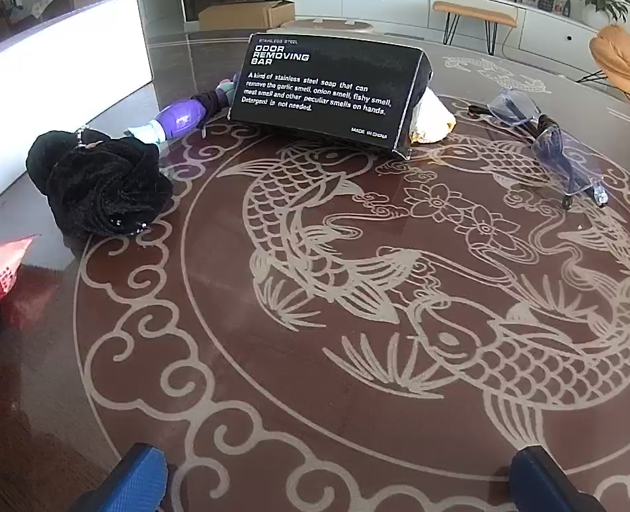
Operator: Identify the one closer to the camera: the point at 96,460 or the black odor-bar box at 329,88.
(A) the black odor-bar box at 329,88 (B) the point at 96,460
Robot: B
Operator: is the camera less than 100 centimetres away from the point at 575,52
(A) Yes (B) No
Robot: B
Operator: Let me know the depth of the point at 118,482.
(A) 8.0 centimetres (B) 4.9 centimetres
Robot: A
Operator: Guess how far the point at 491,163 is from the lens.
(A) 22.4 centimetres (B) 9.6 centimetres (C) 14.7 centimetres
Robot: A
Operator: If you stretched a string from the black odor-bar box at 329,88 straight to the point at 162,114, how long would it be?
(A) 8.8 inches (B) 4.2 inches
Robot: B
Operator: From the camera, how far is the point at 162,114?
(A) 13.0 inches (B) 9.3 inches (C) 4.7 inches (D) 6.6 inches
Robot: B
